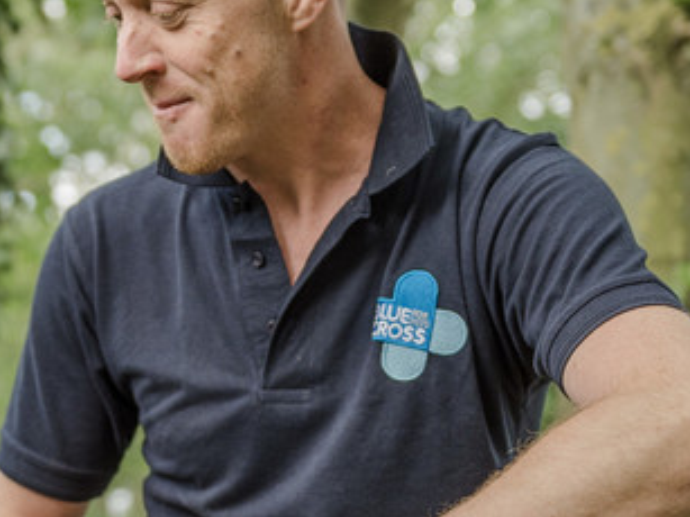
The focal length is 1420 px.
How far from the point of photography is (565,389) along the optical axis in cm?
222

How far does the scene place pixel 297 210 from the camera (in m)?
2.64

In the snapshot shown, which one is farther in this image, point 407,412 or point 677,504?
point 407,412

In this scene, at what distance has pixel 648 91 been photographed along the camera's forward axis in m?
4.55

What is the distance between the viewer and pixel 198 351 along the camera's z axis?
255cm

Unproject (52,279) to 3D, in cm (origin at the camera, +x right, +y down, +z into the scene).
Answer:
(-57, 4, 275)

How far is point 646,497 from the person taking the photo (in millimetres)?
1983

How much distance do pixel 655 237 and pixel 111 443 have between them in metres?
2.18

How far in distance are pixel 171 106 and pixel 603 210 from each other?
29.8 inches

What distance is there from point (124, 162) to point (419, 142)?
15713 millimetres

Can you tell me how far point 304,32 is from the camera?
2.59 meters

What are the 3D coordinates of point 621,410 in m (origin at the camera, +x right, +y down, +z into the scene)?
(0.37, 0.21, 2.01)

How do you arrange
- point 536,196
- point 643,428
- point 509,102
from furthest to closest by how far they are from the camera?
point 509,102, point 536,196, point 643,428

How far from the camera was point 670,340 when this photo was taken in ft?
6.88

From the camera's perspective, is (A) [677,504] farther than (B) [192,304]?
No

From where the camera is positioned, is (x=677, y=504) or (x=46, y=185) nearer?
(x=677, y=504)

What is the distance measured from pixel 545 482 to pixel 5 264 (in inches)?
154

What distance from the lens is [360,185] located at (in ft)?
8.40

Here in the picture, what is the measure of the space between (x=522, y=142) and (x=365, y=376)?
1.59 feet

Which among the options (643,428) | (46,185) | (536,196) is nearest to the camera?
(643,428)

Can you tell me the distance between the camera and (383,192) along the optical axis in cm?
253

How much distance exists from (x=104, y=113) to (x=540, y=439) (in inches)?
629

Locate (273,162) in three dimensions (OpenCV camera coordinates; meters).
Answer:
(-0.13, -0.17, 2.62)
